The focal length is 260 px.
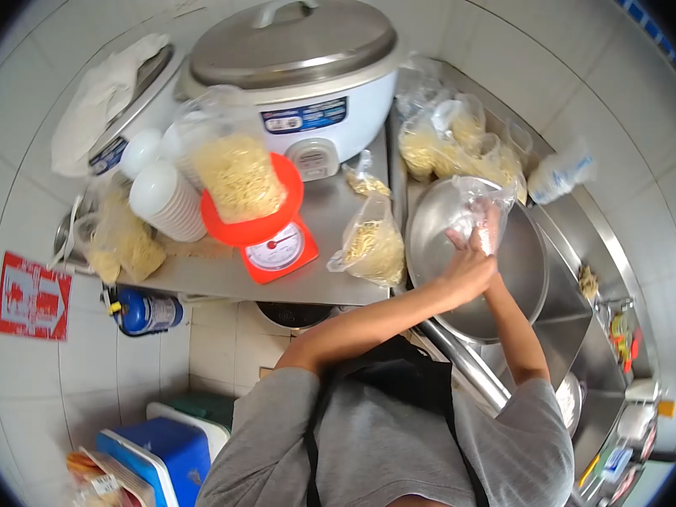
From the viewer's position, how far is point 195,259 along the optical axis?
0.51m

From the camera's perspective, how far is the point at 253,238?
0.36m

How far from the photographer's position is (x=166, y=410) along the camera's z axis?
29.34 inches

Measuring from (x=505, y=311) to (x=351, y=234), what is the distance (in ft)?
0.91

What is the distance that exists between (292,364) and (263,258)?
0.784ft

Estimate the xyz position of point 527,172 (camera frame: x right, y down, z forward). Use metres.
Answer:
(0.513, -0.223, 0.538)

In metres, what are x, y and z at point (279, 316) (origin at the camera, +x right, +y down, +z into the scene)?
(-0.237, 0.255, 1.023)

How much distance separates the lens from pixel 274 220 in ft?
1.21

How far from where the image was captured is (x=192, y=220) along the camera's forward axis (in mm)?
444

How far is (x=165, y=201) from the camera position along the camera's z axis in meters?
0.35

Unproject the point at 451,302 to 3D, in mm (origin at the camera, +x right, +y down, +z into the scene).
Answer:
(145, 62, 304)

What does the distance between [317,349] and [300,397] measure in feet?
0.21

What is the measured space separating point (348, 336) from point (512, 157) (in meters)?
0.60

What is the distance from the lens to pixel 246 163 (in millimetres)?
296

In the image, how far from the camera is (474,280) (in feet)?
1.02

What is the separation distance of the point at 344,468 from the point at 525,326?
0.34 meters

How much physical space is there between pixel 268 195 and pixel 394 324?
23.6 centimetres

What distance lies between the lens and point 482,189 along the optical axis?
38.7cm
